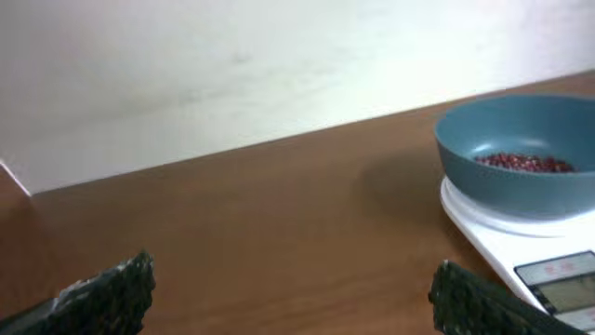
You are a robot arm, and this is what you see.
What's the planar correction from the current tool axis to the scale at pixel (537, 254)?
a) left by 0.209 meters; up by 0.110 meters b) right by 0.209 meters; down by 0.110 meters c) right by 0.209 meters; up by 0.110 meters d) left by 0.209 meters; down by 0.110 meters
b) right by 0.209 meters; down by 0.110 meters
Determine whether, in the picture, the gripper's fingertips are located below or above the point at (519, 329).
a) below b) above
b) above
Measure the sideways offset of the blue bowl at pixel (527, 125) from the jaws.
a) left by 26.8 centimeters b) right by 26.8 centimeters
b) right by 26.8 centimeters
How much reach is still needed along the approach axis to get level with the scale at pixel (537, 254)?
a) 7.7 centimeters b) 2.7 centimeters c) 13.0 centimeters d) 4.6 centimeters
c) 13.0 centimeters
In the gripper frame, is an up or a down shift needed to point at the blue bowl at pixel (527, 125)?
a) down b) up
a) down
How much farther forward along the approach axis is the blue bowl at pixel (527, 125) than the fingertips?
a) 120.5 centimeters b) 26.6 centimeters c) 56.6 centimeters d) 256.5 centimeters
b) 26.6 centimeters
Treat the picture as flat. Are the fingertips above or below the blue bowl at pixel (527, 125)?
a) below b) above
a) below
